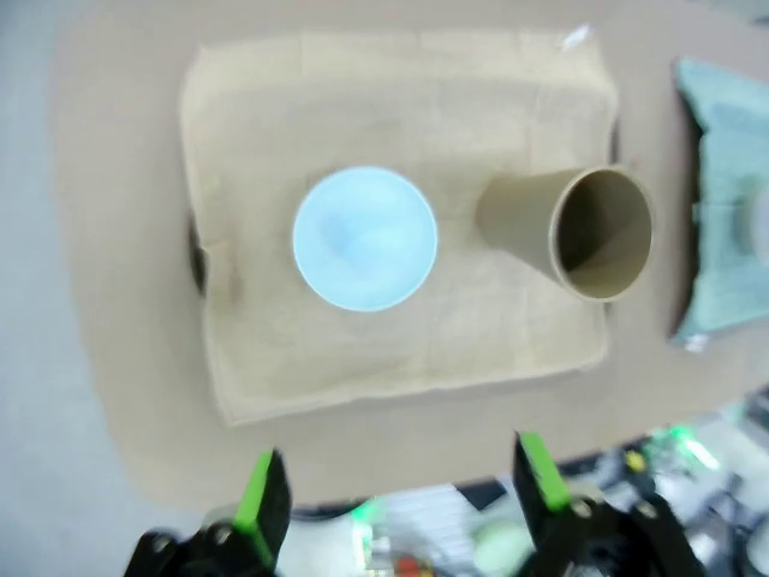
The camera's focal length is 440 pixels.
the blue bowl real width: 0.117 m
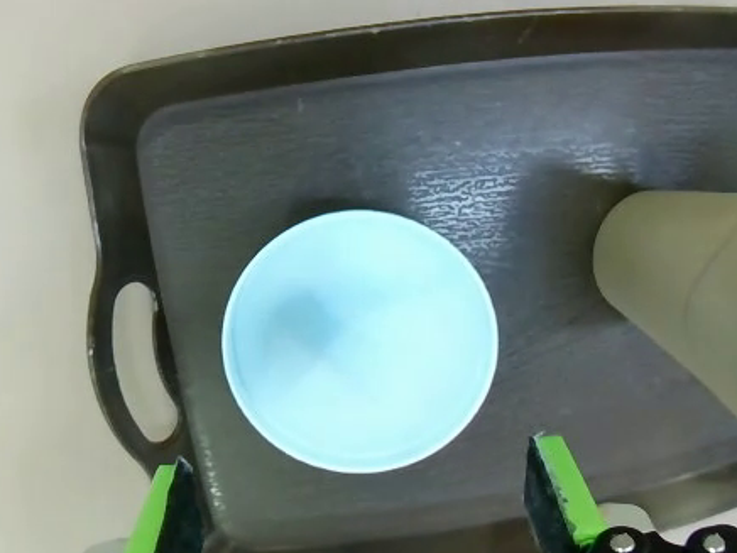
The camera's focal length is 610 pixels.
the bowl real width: 0.114 m
